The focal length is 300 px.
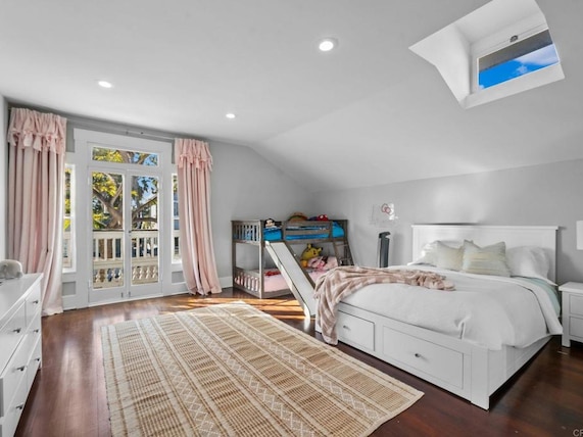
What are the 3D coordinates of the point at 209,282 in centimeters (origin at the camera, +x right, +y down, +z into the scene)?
(-128, 99, 455)

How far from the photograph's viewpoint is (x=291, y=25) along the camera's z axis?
199 centimetres

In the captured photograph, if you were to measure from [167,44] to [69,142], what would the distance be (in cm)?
251

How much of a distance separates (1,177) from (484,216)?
5.44 meters

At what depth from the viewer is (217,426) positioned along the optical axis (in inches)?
63.7

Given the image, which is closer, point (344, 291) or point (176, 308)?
point (344, 291)

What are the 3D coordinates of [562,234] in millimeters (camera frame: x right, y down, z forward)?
(2702, 158, 3102)

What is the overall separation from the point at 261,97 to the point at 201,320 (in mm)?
2540

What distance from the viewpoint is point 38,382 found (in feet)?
6.67

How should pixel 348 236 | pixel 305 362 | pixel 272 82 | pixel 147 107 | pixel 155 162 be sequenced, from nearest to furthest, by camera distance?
1. pixel 305 362
2. pixel 272 82
3. pixel 147 107
4. pixel 155 162
5. pixel 348 236

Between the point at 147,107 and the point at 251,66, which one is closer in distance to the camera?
the point at 251,66

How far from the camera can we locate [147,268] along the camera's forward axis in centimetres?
430

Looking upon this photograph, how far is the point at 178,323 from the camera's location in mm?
3178

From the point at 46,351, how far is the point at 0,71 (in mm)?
2524

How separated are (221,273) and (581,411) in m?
4.23

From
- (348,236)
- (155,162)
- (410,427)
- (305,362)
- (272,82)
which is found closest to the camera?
(410,427)

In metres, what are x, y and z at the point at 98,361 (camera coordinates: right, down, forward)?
(-1.57, 1.17, 2.33)

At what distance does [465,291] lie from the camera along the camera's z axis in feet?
7.39

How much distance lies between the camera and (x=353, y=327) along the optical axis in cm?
263

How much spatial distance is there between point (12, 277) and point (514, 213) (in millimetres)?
4804

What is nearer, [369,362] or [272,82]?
[369,362]

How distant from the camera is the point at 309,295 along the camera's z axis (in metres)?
3.60

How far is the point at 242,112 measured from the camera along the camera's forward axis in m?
3.58
